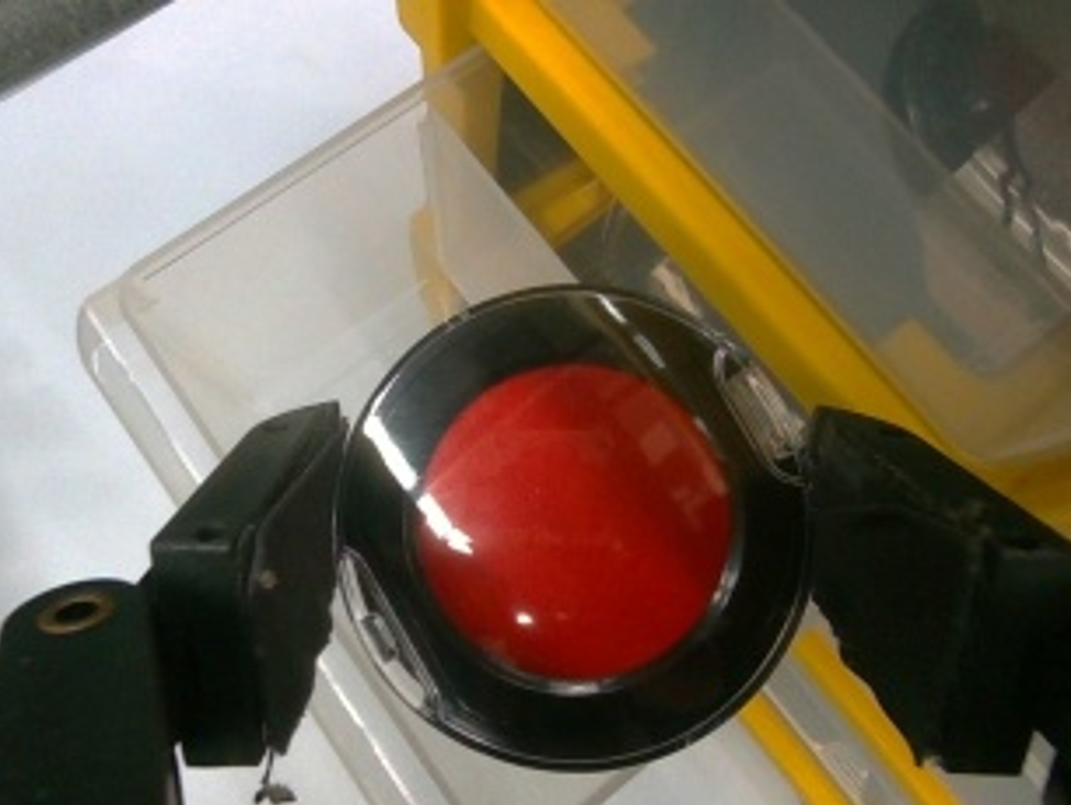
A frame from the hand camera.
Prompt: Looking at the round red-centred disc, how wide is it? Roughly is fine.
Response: 33 millimetres

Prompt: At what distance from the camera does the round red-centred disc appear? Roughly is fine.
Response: 81 millimetres

